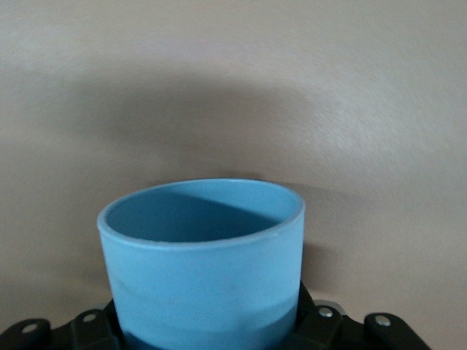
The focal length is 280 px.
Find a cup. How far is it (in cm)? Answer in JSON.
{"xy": [203, 253], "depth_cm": 7.7}
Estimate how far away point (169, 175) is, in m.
0.15
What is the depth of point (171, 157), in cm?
14.9
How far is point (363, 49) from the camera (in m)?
0.13
